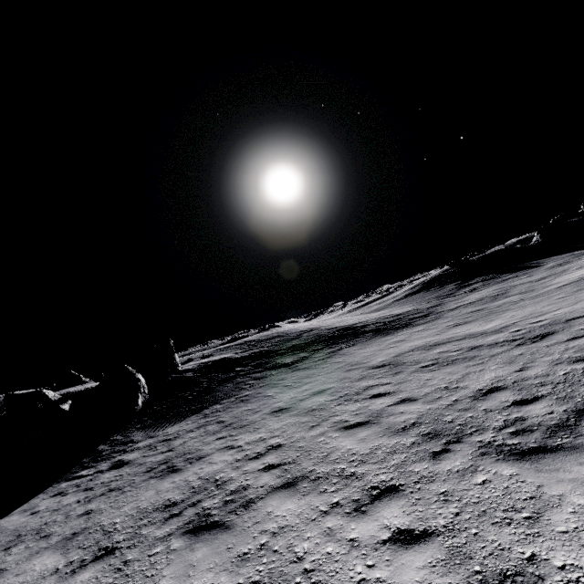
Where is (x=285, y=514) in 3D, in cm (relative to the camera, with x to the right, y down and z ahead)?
(-12, 393, 516)

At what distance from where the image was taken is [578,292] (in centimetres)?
1288

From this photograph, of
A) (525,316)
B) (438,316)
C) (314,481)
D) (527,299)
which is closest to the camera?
(314,481)

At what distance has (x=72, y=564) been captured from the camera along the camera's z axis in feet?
19.7

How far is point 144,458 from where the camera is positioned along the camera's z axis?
1138 cm

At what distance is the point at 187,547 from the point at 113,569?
1.49 metres

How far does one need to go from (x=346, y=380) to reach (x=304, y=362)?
638 cm

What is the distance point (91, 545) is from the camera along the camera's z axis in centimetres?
649

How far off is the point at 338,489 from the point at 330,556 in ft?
4.80

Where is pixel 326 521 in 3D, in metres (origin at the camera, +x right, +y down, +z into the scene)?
(0.54, 3.62, 4.61)

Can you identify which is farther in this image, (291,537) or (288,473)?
(288,473)

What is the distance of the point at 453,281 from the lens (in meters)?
33.2

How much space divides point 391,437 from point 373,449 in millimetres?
535

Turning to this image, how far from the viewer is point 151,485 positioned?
8586 mm

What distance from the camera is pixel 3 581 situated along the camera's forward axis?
6.27m

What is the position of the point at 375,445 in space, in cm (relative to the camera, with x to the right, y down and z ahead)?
(184, 339, 644)

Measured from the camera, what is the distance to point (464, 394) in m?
7.34

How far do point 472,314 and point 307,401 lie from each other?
11341mm

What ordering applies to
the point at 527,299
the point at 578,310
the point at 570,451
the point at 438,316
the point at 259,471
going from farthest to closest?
the point at 438,316
the point at 527,299
the point at 578,310
the point at 259,471
the point at 570,451

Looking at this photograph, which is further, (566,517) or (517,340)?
(517,340)

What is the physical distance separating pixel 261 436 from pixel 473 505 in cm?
672

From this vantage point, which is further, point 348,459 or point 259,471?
point 259,471

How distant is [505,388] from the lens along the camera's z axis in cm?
693
